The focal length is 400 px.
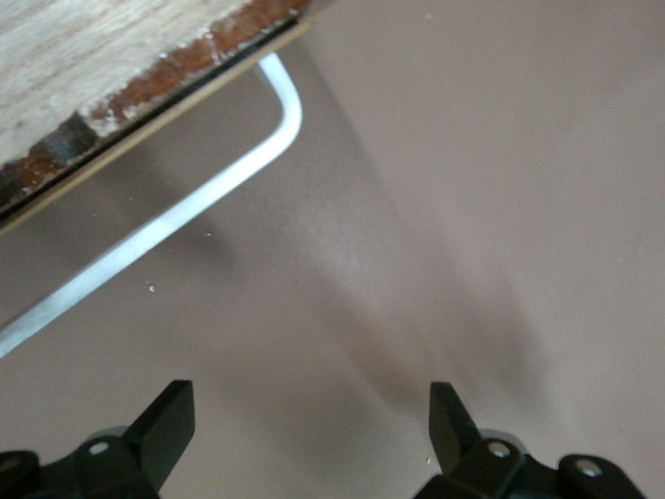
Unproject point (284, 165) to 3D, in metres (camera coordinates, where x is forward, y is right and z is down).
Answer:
(0.297, -0.038, -0.065)

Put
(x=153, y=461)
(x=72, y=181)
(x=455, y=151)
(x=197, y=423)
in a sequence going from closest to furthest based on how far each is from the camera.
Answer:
1. (x=153, y=461)
2. (x=72, y=181)
3. (x=197, y=423)
4. (x=455, y=151)

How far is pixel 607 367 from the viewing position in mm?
470

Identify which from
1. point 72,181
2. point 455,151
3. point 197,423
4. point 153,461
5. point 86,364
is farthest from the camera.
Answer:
point 455,151

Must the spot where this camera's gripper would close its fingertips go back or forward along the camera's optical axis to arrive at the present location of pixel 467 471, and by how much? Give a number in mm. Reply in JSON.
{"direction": "back", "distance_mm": 66}

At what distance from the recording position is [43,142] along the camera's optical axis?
201mm

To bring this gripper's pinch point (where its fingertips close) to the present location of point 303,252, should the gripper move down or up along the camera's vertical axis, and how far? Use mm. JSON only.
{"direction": "up", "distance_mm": 64}

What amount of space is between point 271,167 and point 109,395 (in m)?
0.201

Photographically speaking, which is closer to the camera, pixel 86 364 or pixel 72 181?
pixel 72 181

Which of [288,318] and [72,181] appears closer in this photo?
[72,181]

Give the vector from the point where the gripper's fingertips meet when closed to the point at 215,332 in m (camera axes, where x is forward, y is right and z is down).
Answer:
(0.139, -0.080, -0.003)

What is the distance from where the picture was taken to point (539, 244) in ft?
1.304

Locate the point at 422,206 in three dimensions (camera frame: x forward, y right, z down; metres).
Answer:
(0.343, 0.074, -0.041)

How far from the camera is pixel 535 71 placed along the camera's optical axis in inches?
14.03

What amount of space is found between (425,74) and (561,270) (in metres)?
0.247

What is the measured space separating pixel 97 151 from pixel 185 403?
149mm

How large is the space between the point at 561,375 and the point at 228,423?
14.19 inches

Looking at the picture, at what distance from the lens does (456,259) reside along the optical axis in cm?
36.6

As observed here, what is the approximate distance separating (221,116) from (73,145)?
3.89 inches

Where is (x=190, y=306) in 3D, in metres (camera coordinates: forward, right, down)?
(0.293, -0.106, 0.038)

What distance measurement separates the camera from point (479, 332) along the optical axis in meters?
0.392

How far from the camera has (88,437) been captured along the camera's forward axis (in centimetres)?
28.5

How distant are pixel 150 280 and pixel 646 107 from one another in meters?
0.498

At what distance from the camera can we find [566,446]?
0.473 m

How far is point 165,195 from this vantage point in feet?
0.898

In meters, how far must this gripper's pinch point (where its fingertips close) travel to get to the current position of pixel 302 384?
0.179
